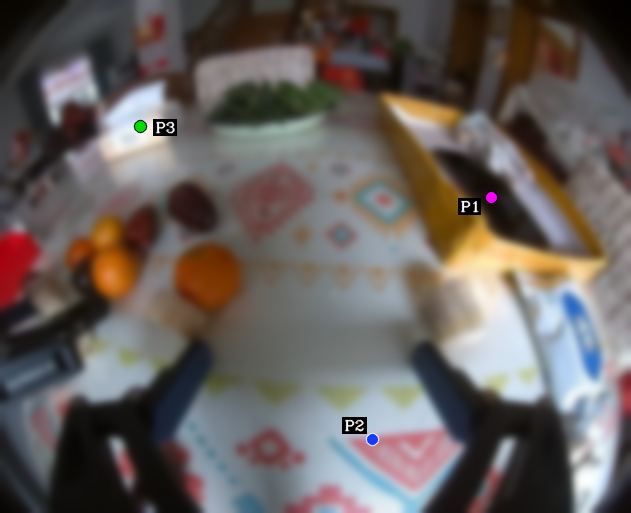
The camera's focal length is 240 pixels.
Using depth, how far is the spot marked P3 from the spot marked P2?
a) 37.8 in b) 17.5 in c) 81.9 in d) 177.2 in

b) 17.5 in

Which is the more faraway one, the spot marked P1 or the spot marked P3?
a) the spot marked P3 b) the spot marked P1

a) the spot marked P3

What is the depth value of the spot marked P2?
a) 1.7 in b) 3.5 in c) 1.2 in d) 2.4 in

b) 3.5 in

